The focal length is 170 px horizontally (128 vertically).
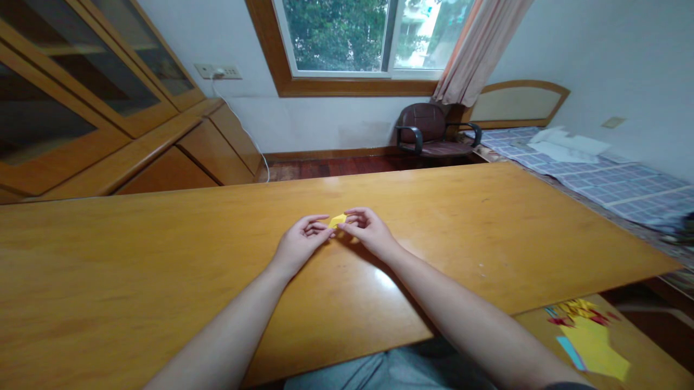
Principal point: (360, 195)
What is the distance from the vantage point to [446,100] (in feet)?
4.633

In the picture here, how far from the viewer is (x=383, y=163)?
1947 millimetres

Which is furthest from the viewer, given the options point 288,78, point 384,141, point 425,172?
point 384,141

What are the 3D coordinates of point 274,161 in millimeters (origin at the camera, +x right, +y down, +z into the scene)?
(-899, -467, 1772)

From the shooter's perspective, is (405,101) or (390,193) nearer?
(390,193)

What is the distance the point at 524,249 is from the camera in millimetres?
374

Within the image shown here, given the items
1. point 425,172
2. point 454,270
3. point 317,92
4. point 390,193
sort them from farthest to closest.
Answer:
point 317,92 > point 425,172 > point 390,193 > point 454,270

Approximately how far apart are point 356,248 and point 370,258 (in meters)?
0.039

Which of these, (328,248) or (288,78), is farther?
(288,78)

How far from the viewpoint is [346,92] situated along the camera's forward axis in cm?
135.2

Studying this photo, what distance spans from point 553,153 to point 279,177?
7.507ft

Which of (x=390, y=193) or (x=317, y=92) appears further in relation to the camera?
(x=317, y=92)

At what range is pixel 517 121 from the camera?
1664mm

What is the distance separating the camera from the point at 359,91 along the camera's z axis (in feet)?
4.436

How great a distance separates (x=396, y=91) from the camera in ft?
4.570

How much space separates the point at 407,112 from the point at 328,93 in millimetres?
688

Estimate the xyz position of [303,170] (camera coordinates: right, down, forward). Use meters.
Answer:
(-0.572, -0.327, 1.693)

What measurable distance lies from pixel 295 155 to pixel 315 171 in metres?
0.358

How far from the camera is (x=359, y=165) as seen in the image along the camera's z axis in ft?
5.786

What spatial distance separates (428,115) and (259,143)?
1579 millimetres

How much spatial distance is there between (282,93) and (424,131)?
1.218 m

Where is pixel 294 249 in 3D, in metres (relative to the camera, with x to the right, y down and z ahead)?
(-0.110, 0.120, 0.279)

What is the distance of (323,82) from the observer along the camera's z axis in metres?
1.262
